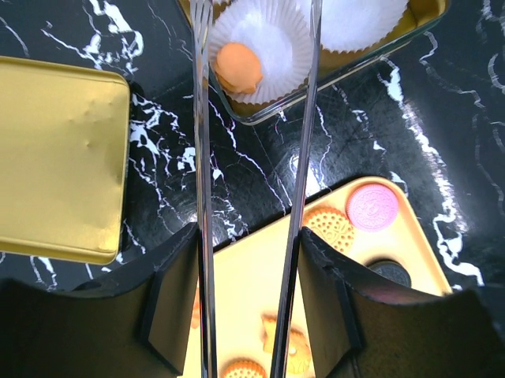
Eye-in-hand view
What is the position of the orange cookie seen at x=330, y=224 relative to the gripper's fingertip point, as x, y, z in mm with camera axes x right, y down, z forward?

(70, 10, 125)

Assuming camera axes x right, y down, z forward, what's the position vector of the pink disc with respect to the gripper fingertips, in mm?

(107, -7, 122)

